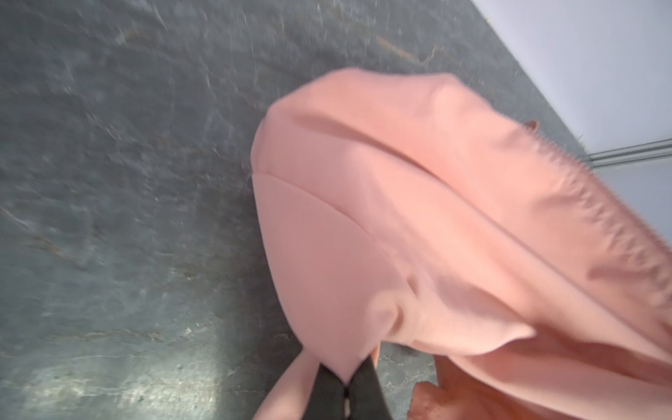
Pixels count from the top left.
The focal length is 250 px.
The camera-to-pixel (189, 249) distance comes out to 18 cm.
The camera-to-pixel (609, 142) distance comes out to 61 cm.
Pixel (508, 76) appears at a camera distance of 43 cm.
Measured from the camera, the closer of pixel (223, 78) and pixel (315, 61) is pixel (223, 78).
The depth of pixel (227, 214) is 20 cm.
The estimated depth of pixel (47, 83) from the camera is 15 cm.
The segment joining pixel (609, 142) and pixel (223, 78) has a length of 89 cm.
